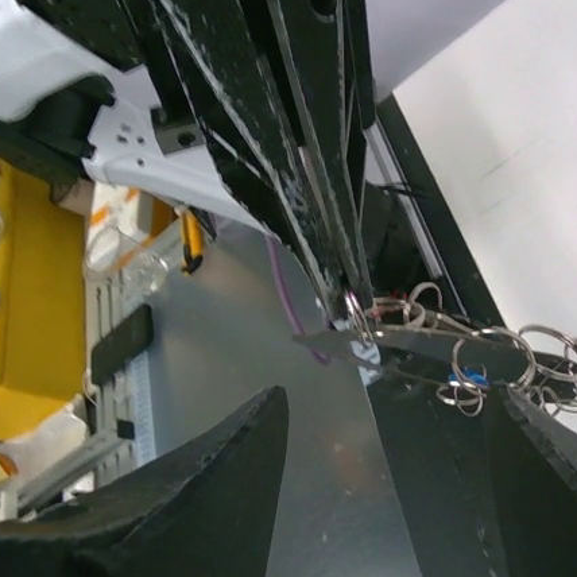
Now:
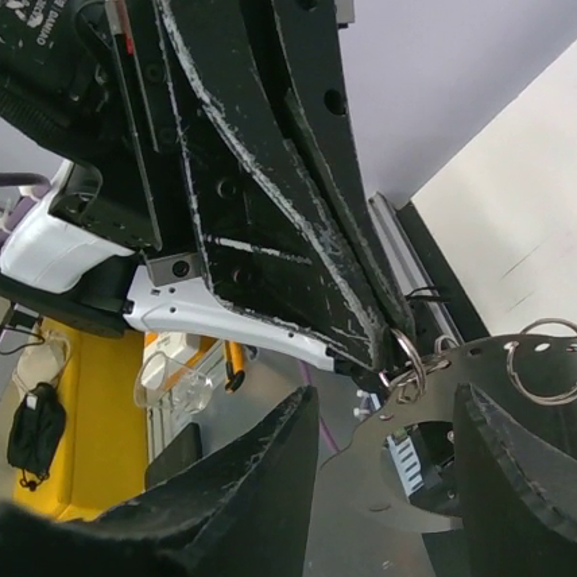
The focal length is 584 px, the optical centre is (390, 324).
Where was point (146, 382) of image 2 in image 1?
[95, 260]
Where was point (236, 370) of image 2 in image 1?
[194, 253]
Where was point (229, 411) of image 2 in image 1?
[184, 296]
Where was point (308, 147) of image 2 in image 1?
moved
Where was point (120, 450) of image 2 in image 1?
[56, 336]
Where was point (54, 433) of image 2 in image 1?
out of view
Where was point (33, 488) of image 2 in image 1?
out of view
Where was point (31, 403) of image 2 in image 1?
out of view
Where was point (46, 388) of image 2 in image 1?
out of view
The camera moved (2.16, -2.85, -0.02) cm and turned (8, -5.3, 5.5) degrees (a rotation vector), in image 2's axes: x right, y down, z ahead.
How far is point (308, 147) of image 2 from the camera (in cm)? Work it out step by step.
In image 1: it moved, so can't triangulate
Depth ≈ 17.1 cm
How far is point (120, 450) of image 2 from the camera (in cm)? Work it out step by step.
In image 1: (56, 336)
Lens distortion: small
Without the rotation = (56, 336) rotated by (-8, 5.3, -5.5) degrees = (126, 444)
Parallax in x = 126 - 120 = 6 px, too small to triangulate
Depth ≈ 244.3 cm
